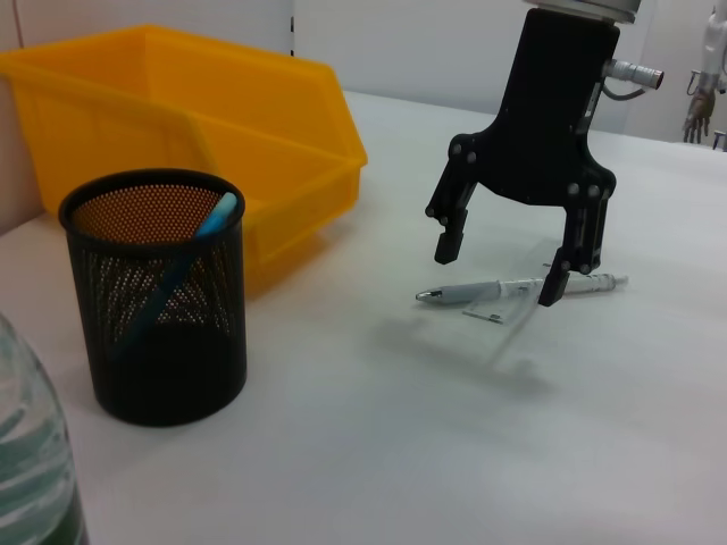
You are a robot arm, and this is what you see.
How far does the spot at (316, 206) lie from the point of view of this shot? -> ~0.463 metres
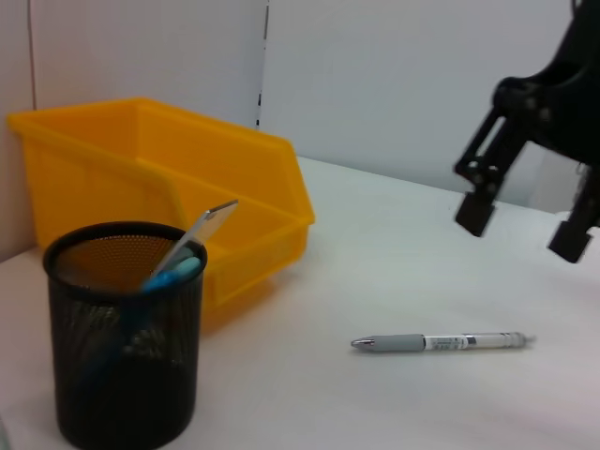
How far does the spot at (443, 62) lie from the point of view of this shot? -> ~0.745 metres
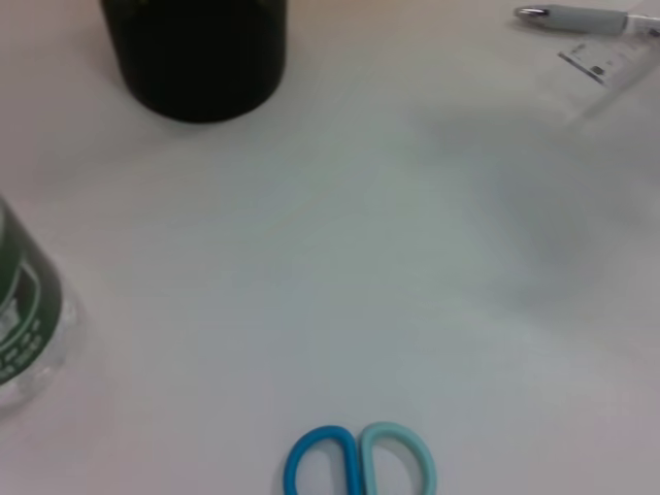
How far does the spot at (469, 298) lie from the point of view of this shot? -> ~0.261 metres
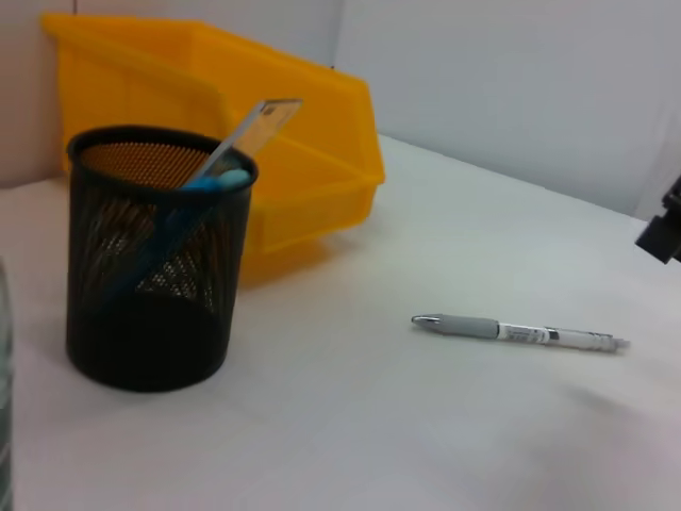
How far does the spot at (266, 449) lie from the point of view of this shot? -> ~0.286 metres
